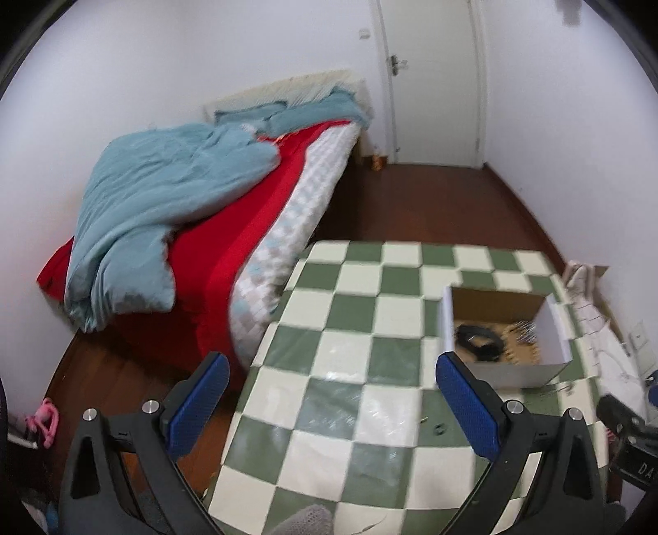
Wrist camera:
Input: Which is further into the scene, pixel (x=264, y=466) or pixel (x=295, y=98)?
Output: pixel (x=295, y=98)
Input: Tell me the distance from the camera to pixel (x=256, y=128). In m, please.
Output: 1.76 metres
Input: depth of pixel (x=451, y=112)
In m, please.
Output: 1.68 metres
